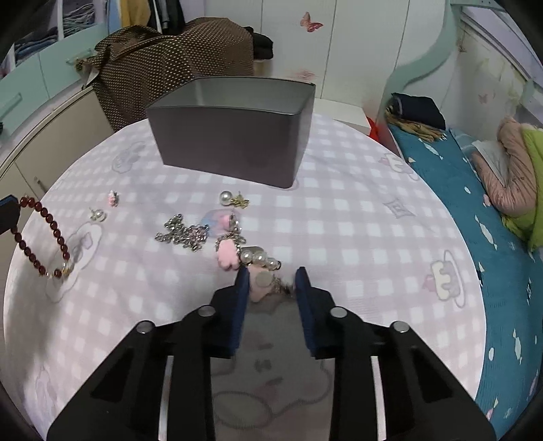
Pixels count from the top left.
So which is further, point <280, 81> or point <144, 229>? From the camera's viewpoint, the farther of point <280, 81> and point <144, 229> is point <280, 81>.
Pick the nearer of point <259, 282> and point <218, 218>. When point <259, 282> and point <218, 218> are compared by distance to the camera, the closer is point <259, 282>.
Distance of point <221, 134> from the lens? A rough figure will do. From where the picture was taken, point <221, 134> is about 15 centimetres away.
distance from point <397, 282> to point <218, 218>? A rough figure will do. The estimated distance from point <218, 218> to point <397, 282> is 14 centimetres.
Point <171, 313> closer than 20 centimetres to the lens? Yes
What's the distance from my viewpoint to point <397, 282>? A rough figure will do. Point <397, 282> has a depth from the camera of 13 centimetres.
